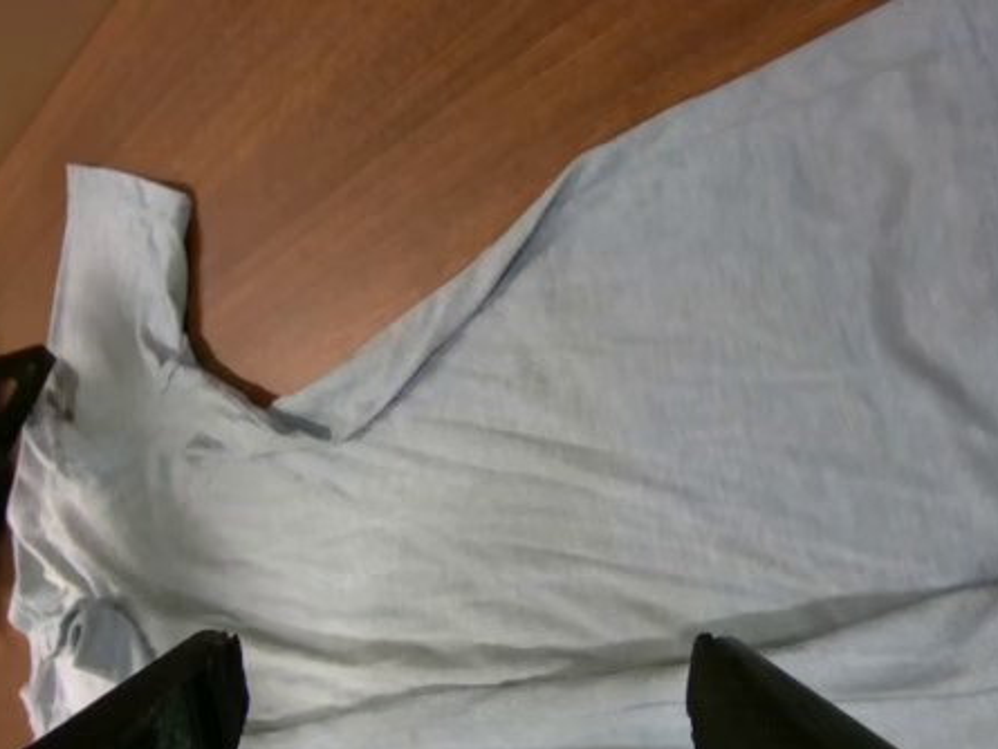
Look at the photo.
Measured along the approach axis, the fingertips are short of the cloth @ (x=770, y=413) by 6 inches.
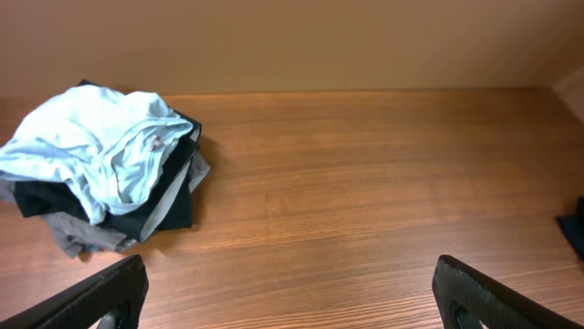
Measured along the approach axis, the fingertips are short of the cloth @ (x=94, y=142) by 13 inches.
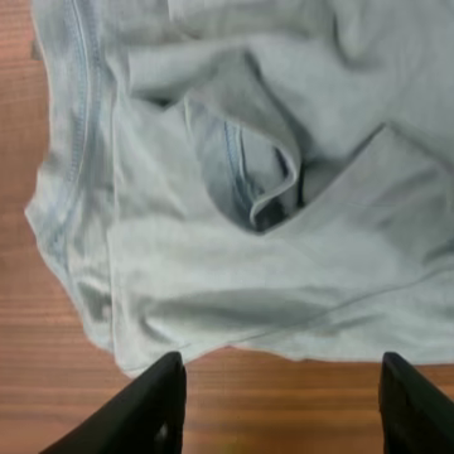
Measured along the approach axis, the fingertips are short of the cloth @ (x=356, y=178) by 5 inches.
